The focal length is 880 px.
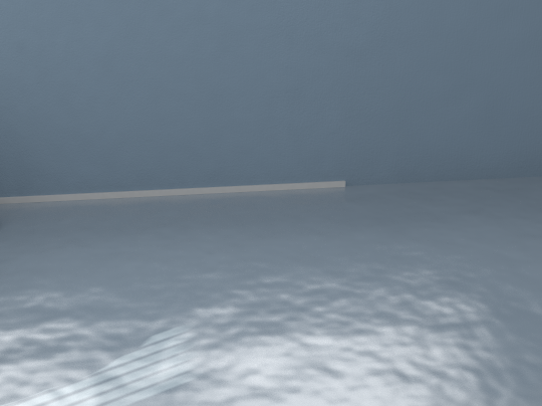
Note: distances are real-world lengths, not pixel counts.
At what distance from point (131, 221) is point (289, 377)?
2.33 meters

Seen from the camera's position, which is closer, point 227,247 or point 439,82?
point 227,247

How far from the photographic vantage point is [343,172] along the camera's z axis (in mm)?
7409

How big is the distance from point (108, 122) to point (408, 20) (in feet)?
8.20

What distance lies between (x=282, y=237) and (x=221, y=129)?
111 centimetres

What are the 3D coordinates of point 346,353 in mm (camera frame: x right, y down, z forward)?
(433, 870, 5120)

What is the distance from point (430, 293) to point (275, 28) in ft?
7.90

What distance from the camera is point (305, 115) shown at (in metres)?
7.15

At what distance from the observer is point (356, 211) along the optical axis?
275 inches

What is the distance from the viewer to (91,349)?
5.09 metres

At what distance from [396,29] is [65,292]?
330 centimetres

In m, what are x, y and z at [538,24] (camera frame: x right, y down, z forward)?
(2.16, -1.45, 7.19)

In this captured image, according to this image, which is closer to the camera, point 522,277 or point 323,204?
point 522,277

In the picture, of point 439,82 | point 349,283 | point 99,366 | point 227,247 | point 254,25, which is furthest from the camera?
point 439,82

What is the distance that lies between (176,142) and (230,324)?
2.13 meters

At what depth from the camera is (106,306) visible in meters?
5.54

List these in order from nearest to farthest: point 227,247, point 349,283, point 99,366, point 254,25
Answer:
point 99,366 → point 349,283 → point 227,247 → point 254,25

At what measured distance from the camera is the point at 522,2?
7.09m

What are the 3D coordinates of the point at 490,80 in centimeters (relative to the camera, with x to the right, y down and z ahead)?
(180, -101, 731)

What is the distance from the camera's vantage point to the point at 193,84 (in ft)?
22.6

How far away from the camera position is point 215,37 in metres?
6.76

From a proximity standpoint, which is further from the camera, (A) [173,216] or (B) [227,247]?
(A) [173,216]

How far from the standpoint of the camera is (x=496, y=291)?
585cm
